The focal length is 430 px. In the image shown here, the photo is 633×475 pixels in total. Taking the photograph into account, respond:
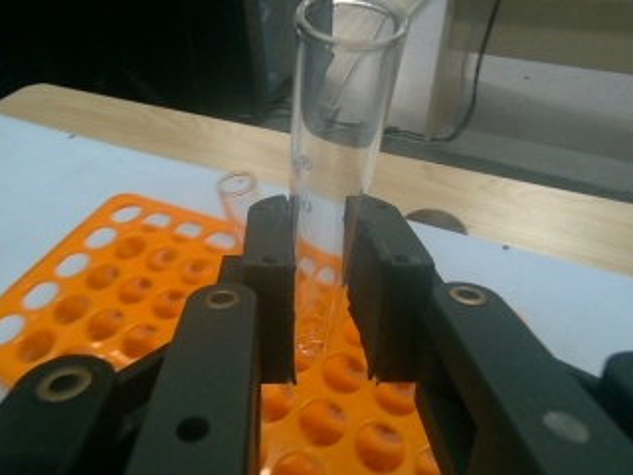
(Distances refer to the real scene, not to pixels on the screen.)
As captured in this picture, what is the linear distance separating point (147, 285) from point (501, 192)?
284 millimetres

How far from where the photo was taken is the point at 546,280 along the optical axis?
27.2cm

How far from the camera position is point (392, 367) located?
84mm

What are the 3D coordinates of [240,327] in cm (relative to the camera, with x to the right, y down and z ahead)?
(-1.2, 1.4, 6.5)

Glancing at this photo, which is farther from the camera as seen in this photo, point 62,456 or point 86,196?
point 86,196

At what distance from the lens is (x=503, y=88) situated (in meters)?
1.82

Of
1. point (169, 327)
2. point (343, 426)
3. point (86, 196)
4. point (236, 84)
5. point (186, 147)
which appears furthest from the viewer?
point (236, 84)

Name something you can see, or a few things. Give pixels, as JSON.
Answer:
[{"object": "glass tube", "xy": [335, 149]}]

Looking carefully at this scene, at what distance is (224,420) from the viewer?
49 millimetres

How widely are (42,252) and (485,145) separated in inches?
59.21

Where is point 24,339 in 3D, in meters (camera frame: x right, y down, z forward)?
(-0.137, 0.048, 0.192)

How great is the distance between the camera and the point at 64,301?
20.7 cm

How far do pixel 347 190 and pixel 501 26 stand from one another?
55.00 inches

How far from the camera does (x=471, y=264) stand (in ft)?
0.93

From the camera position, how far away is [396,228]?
0.293ft

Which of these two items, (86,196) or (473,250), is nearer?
(473,250)

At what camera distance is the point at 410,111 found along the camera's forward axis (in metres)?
1.75

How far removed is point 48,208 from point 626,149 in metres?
1.73
